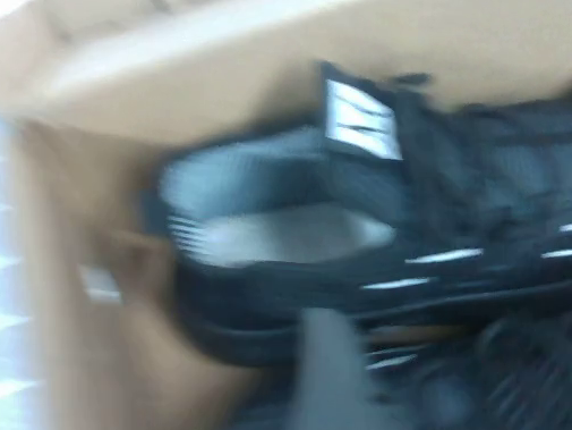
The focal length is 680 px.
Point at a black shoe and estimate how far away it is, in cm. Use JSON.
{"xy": [419, 215], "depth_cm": 29.6}
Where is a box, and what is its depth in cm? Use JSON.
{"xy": [102, 84], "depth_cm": 31.9}
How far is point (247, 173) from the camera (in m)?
0.34
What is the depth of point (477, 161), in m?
0.31
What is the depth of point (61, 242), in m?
0.31
